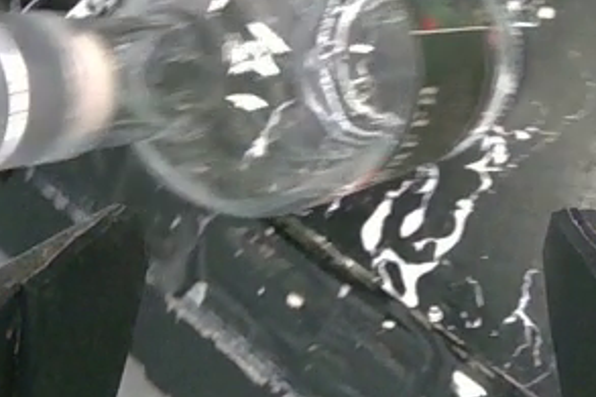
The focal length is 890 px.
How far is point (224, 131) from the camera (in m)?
0.232
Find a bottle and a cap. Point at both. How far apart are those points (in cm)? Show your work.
Bottle: pixel (298, 66), depth ≈ 23.7 cm
Cap: pixel (11, 72), depth ≈ 17.4 cm
Gap across the image ≈ 5.0 cm
Depth gap = 23.7 - 17.4 = 6.3 cm
Total distance = √(gap across the image² + depth gap²) = √(5.0² + 6.3²) = 8.0 cm
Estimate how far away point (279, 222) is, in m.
0.431
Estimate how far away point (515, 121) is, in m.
0.372
